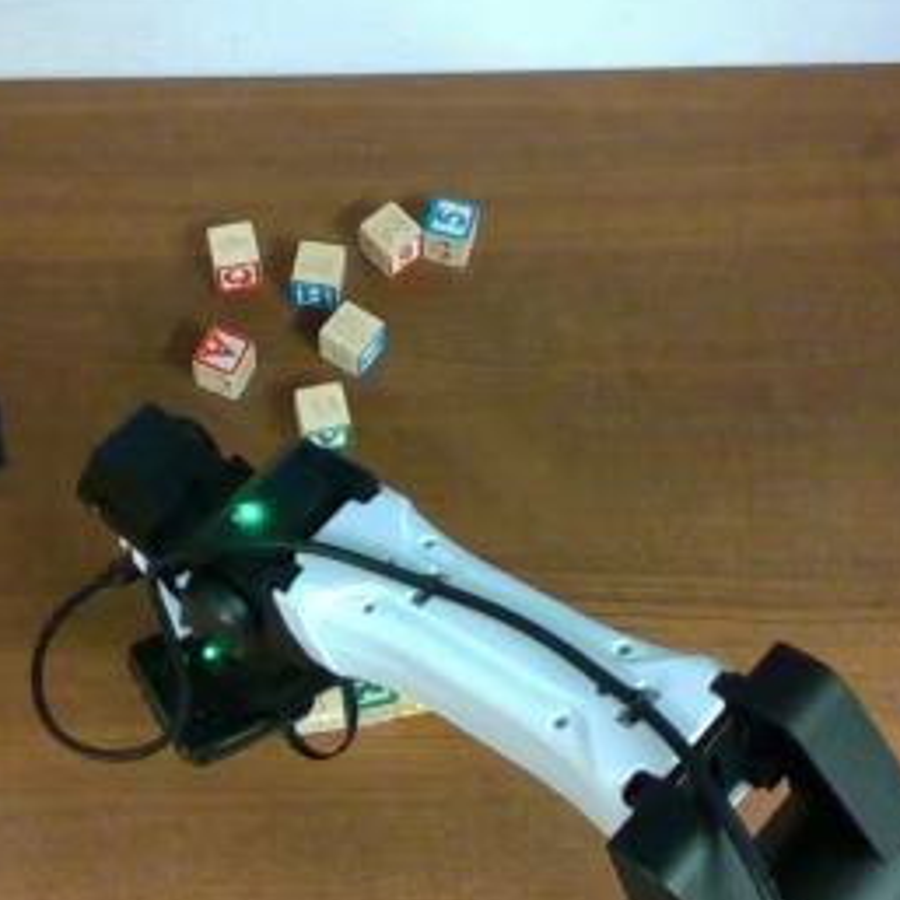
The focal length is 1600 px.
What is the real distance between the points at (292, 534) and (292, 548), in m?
0.007
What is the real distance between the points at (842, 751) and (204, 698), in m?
0.36
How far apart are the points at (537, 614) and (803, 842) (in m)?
0.12
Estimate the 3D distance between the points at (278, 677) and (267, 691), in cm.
1.7
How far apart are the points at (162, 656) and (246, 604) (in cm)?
16.7
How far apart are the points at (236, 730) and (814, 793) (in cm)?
31.4
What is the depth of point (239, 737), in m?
0.78
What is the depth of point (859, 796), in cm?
50.8
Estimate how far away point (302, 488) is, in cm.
63.2
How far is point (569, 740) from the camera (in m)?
0.52
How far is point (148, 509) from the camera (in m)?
0.71
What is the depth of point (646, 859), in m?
0.48
